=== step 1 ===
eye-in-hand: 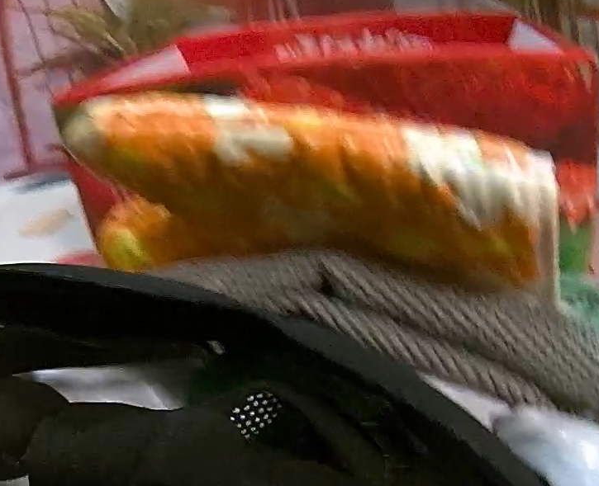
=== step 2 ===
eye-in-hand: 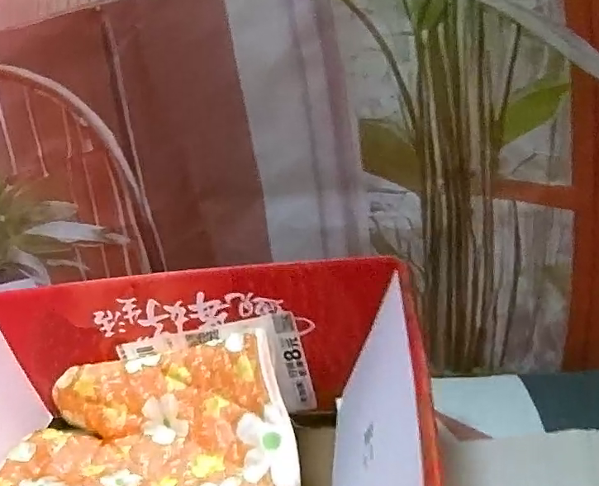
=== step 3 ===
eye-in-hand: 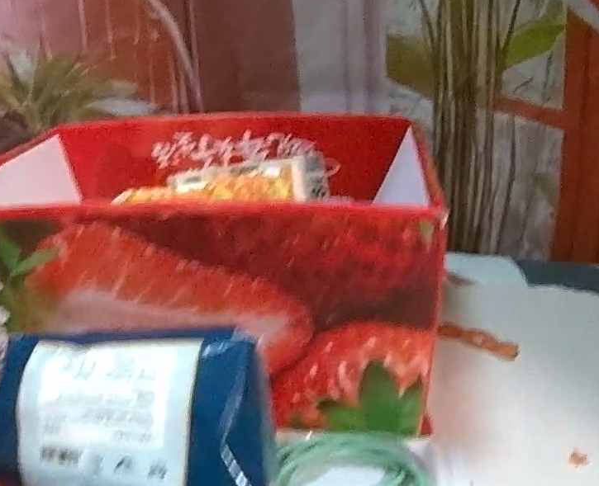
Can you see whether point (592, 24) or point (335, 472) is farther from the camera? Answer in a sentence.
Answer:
Of point (592, 24) and point (335, 472), the one sitting further away is point (592, 24).
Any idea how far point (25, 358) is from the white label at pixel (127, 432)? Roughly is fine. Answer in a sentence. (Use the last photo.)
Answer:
The estimated distance from the white label at pixel (127, 432) to point (25, 358) is 7 cm.
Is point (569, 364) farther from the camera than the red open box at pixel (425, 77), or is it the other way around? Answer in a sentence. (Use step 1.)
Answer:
As for point (569, 364) and the red open box at pixel (425, 77), the farther away is the red open box at pixel (425, 77).
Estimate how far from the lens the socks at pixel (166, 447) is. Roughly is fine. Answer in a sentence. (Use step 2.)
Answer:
Along the camera's viewing axis, the socks at pixel (166, 447) is 39 cm out.
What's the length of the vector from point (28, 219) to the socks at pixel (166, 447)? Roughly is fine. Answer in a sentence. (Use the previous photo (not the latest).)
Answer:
The distance of point (28, 219) from the socks at pixel (166, 447) is about 34 cm.
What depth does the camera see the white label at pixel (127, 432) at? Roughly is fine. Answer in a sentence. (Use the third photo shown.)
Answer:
From the lens, the white label at pixel (127, 432) is about 26 cm away.
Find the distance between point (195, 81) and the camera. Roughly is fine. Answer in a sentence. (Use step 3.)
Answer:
The depth of point (195, 81) is 69 cm.
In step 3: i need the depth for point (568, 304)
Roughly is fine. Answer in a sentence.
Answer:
Point (568, 304) is at a depth of 47 cm.
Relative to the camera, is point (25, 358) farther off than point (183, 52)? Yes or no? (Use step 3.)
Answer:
No.
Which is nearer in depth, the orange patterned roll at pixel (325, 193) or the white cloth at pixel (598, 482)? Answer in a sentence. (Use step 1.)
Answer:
Between the orange patterned roll at pixel (325, 193) and the white cloth at pixel (598, 482), the one that comes first in depth is the white cloth.
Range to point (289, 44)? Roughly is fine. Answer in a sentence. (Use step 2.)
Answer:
The z-distance from the camera to point (289, 44) is 52 cm.
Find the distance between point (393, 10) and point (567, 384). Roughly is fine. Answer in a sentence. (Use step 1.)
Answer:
The Euclidean distance from point (393, 10) to point (567, 384) measures 58 cm.
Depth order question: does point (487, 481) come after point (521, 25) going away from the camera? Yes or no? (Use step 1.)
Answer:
No.
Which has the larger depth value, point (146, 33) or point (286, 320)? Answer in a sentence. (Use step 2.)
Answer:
Of point (146, 33) and point (286, 320), the one sitting further away is point (146, 33).
